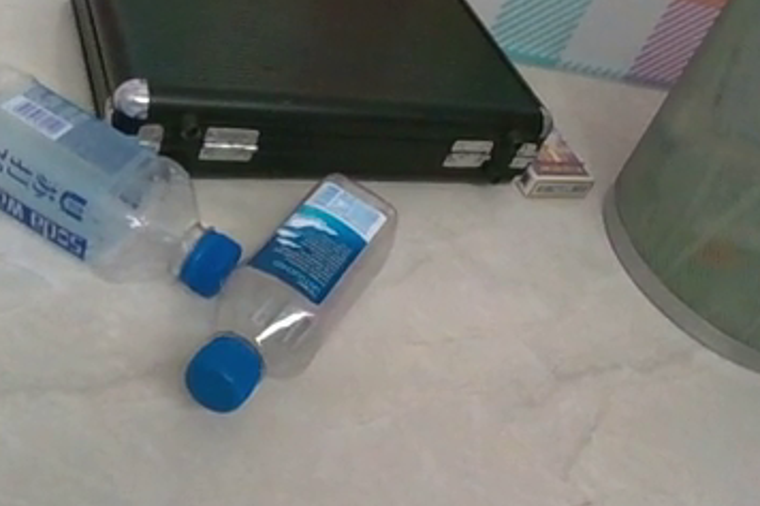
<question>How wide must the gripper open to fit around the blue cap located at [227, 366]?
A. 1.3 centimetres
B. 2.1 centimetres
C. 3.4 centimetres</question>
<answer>C.</answer>
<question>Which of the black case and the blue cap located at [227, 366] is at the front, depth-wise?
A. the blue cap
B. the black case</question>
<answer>A.</answer>
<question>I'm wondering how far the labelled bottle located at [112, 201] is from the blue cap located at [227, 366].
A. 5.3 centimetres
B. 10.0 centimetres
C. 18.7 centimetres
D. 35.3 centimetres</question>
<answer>B.</answer>
